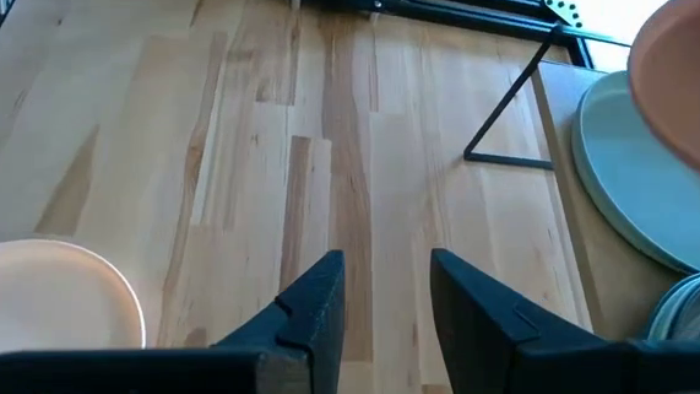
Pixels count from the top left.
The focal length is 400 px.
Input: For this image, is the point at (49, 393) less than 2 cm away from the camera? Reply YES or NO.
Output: NO
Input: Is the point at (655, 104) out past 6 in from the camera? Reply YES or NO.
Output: YES
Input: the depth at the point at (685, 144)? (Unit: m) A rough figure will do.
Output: I'd say 0.25 m.
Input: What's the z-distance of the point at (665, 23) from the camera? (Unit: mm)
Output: Estimated at 276 mm.
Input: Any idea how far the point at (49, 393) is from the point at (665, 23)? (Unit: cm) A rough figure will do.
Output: approx 37 cm
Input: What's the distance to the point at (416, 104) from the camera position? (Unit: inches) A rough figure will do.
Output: 20 in from the camera.
